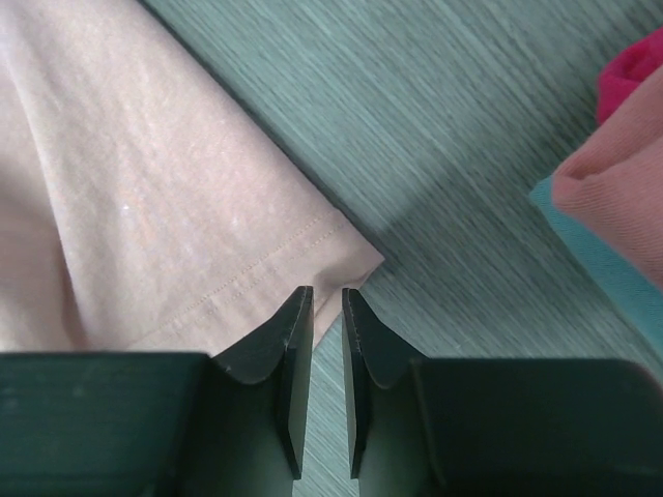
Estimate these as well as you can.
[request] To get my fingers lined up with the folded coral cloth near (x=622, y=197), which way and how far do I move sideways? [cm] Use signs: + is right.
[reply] +6
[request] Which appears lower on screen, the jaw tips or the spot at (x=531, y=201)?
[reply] the jaw tips
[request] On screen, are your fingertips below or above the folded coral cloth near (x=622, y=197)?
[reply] below
